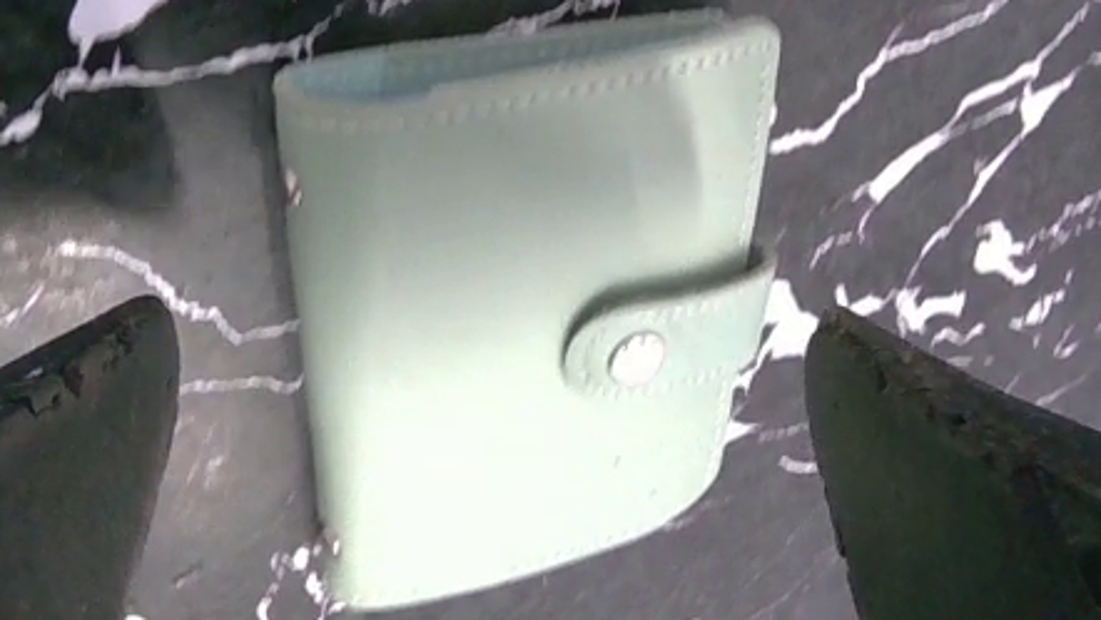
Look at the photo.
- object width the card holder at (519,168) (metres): 0.08
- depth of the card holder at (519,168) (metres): 0.16
